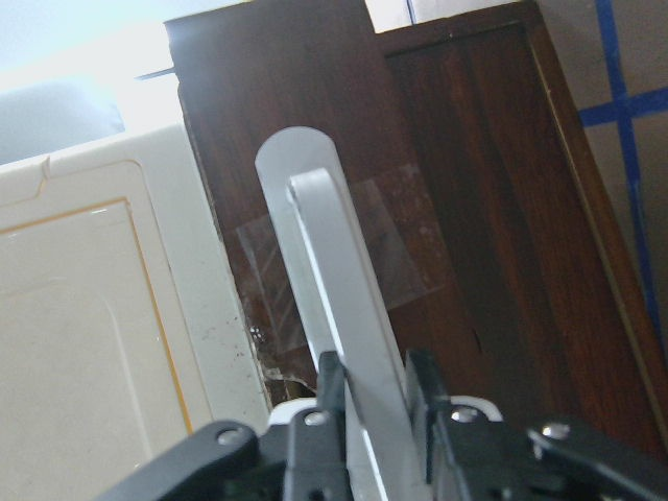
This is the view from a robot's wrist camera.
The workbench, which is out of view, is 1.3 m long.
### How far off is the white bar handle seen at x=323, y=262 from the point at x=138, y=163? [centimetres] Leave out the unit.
16

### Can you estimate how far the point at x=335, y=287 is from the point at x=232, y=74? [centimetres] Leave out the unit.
10

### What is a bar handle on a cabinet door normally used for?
Pulling the door open or shut

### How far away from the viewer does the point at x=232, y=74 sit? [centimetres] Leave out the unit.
19

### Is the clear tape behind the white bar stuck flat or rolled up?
Stuck flat

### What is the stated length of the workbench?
The workbench is stated to be 1.3 m long.

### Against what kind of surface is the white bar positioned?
It is positioned against a dark brown wooden surface.

